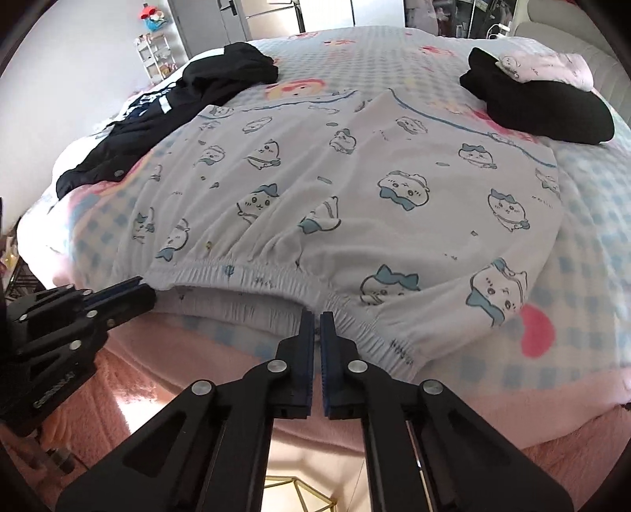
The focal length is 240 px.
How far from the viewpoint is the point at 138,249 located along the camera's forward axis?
0.173 meters

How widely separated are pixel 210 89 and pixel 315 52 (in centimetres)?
41.9

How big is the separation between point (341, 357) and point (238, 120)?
32.4 centimetres

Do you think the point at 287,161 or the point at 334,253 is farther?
the point at 287,161

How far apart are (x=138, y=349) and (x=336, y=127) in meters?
0.281

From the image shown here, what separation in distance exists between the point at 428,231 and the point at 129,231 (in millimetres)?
257

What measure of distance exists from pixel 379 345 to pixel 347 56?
692 mm

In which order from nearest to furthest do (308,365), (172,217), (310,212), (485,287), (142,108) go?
1. (308,365)
2. (485,287)
3. (310,212)
4. (172,217)
5. (142,108)

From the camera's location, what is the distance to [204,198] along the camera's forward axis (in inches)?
7.26

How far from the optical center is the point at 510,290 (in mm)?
106

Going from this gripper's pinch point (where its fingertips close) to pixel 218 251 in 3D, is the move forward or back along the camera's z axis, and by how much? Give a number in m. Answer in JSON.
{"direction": "forward", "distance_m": 0.021}

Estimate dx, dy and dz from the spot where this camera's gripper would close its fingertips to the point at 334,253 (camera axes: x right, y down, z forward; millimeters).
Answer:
(11, -38, 10)

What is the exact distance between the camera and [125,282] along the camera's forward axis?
0.127m

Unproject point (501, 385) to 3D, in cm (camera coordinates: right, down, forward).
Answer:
(10.7, 7.5, 9.2)

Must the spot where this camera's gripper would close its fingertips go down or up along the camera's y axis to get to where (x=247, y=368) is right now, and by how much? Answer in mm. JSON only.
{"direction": "down", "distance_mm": 33}

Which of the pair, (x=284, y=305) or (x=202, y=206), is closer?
(x=284, y=305)

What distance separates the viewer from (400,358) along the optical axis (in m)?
0.108

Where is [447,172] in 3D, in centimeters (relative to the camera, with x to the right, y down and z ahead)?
(11.2, -7.0, 17.3)

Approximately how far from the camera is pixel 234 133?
25.9cm

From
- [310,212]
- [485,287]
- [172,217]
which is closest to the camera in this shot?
[485,287]

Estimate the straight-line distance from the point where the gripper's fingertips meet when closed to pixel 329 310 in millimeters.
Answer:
11

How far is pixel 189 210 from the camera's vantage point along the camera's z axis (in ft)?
0.587

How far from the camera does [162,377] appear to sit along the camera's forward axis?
145 millimetres

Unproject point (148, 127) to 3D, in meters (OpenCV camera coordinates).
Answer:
(-0.331, -0.258, 0.349)

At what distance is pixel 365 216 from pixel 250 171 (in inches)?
4.36

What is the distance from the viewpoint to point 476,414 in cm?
4.7

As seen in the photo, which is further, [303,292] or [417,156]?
[417,156]
